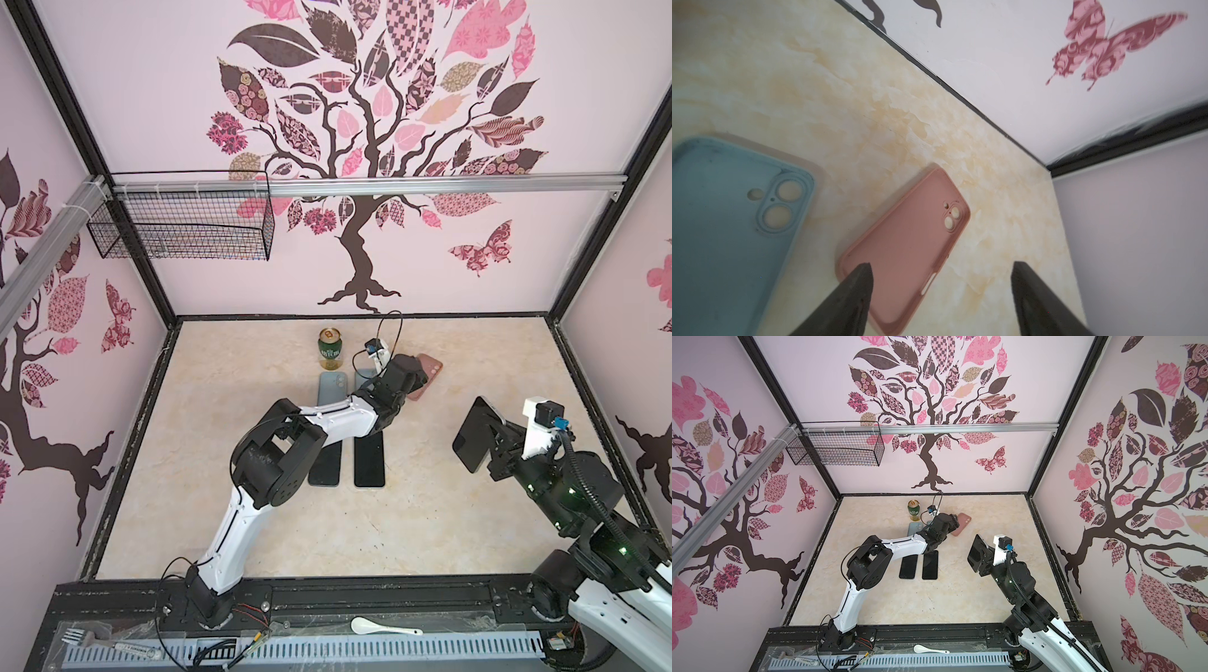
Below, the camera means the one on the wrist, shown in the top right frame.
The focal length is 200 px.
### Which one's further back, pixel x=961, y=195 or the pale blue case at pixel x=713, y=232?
pixel x=961, y=195

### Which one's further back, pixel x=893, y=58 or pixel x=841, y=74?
pixel x=893, y=58

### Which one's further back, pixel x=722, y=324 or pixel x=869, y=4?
pixel x=869, y=4

